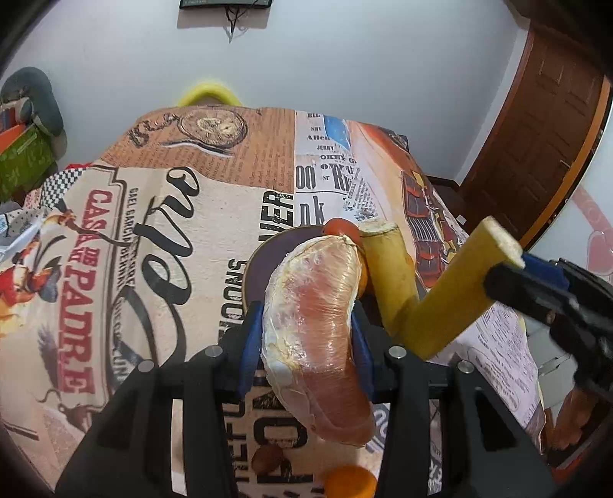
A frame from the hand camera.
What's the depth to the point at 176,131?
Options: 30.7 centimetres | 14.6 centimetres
30.7 centimetres
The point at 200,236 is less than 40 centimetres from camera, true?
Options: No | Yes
Yes
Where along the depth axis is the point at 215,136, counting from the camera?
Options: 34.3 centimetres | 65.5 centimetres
34.3 centimetres
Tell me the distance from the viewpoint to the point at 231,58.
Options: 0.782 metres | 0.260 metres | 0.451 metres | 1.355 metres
0.782 metres
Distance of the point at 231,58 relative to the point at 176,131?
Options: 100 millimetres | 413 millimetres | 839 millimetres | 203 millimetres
839 millimetres
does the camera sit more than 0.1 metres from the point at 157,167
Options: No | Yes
Yes
